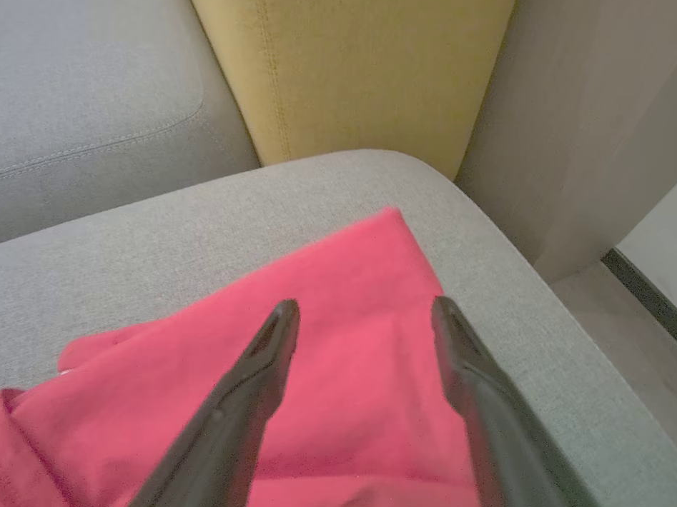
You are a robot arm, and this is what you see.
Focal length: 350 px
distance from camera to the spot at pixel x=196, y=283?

23.7 centimeters

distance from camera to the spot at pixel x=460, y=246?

26.5 centimeters

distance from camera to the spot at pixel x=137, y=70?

46.6 centimeters

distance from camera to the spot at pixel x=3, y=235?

40.9 centimeters

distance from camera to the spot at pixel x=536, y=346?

21.1 centimeters

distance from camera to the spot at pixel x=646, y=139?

37.1 centimeters

